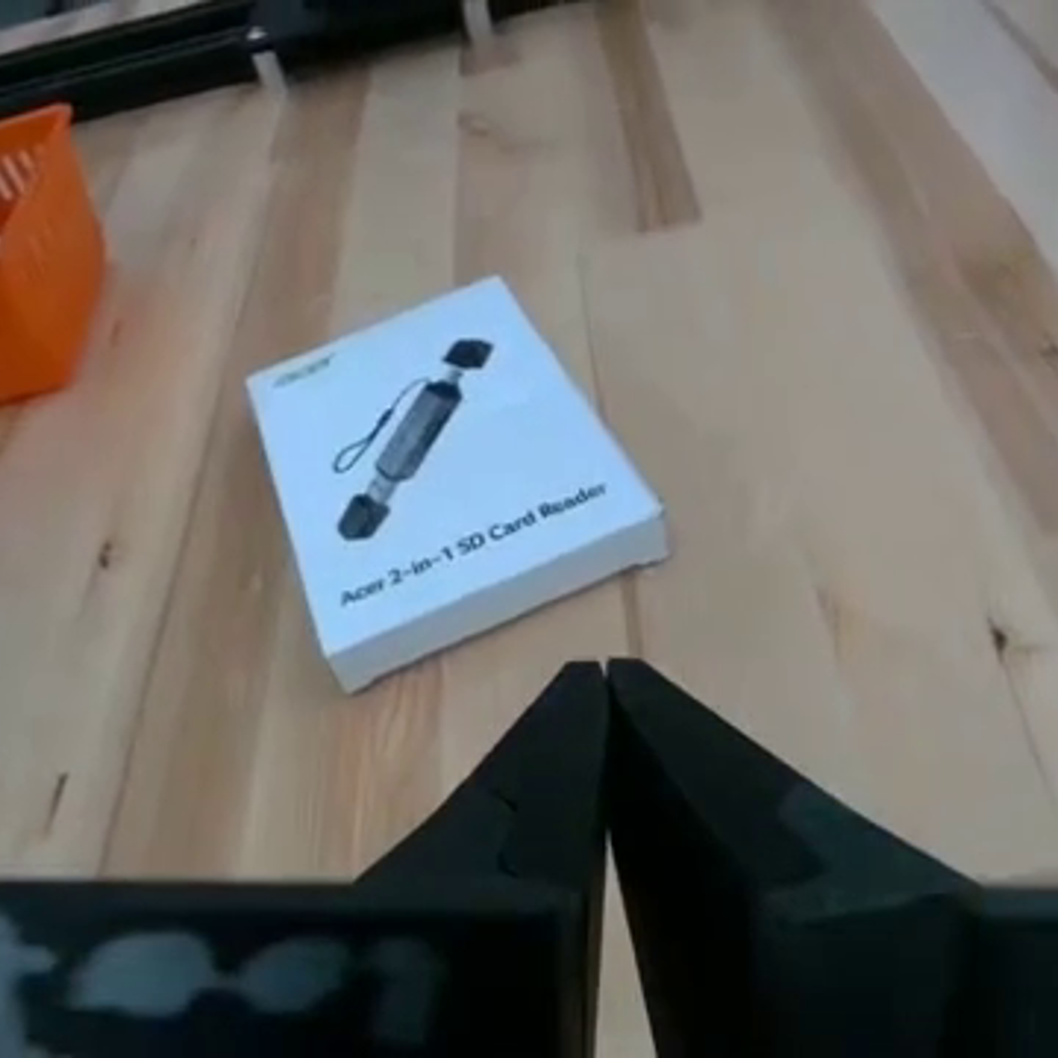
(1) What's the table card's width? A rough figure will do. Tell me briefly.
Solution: roughly 83mm
